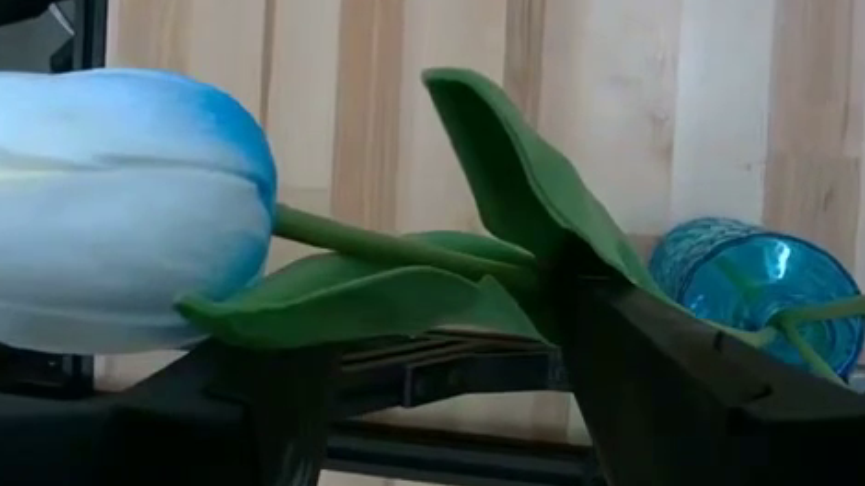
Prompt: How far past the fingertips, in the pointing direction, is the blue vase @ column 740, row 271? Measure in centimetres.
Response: 10.2 centimetres

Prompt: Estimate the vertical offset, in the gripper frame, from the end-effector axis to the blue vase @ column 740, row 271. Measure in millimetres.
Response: down 55 millimetres

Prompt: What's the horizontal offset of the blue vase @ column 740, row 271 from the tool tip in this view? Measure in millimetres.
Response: right 120 millimetres

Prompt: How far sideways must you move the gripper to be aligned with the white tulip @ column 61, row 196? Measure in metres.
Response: left 0.054 metres

